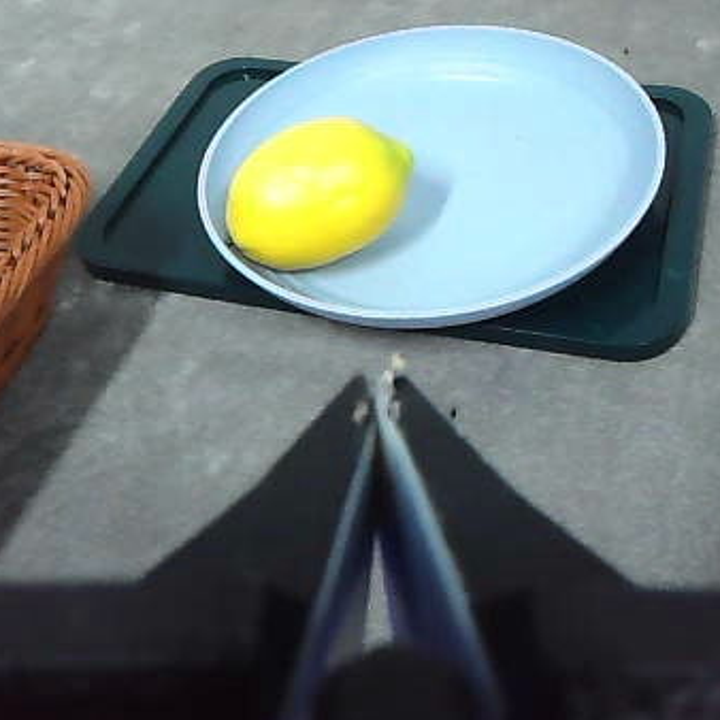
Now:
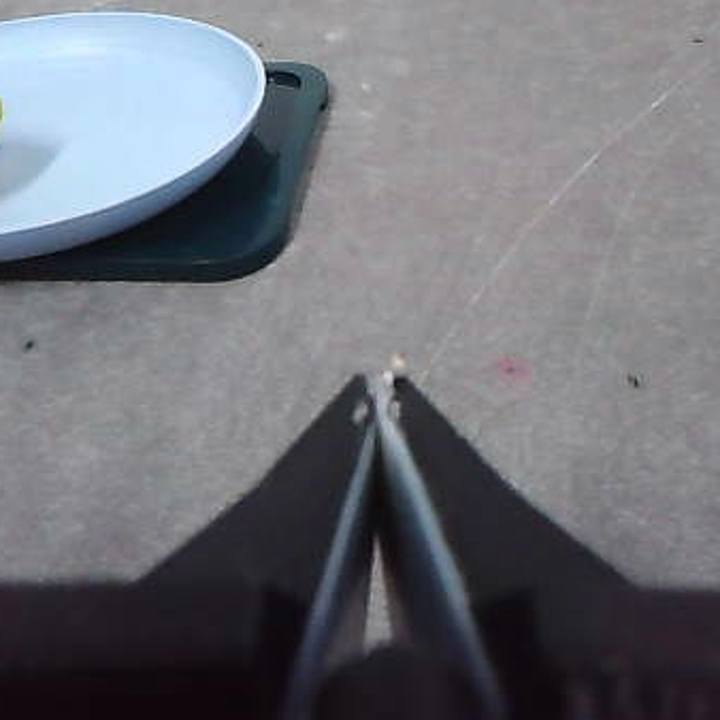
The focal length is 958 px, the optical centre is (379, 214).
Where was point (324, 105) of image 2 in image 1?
[708, 143]
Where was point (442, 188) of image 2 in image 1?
out of view
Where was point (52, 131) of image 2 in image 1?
[442, 164]
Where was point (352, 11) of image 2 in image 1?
out of view
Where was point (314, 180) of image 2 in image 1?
[708, 241]
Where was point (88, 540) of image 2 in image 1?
hidden
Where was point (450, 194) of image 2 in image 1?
out of view
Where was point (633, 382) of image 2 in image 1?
out of view
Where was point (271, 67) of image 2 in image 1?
[648, 90]
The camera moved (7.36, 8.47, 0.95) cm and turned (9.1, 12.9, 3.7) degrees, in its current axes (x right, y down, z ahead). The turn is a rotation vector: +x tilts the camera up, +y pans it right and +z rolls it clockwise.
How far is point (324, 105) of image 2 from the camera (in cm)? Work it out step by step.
In image 1: (708, 143)
Lens distortion: small
With the camera's turn undone = (708, 143) rotated by (-9.1, -12.9, -3.7) degrees = (480, 282)
Parallax in y = 282 − 105 = 177 px
Pixels from centre = 282 − 214 = 68 px
Depth = (focal length × move down − pixels from centre × move ahead) / parallax = (958 × 8.47 − 68 × 0.95) / 177 = (8114.26 − 64.6) / 177 = 8049.66 / 177 = 45.5 cm
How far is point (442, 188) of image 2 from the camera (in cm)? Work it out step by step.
In image 1: out of view, so can't triangulate
Depth ≈ 39.1 cm
